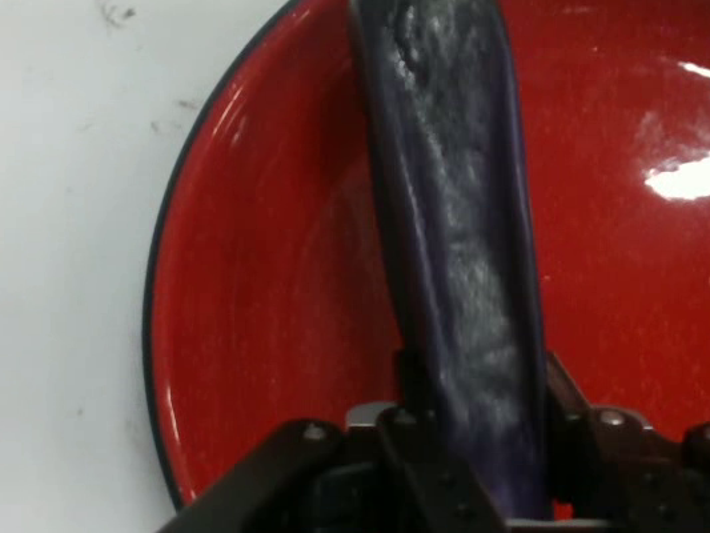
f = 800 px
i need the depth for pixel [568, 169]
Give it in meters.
0.243 meters.

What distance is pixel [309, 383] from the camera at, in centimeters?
23.5 centimeters.

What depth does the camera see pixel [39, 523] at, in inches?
9.8 inches.

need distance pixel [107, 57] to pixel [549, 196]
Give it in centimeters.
15.4 centimeters.

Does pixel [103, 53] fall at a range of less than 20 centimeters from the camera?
No.

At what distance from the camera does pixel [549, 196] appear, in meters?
0.242 meters.

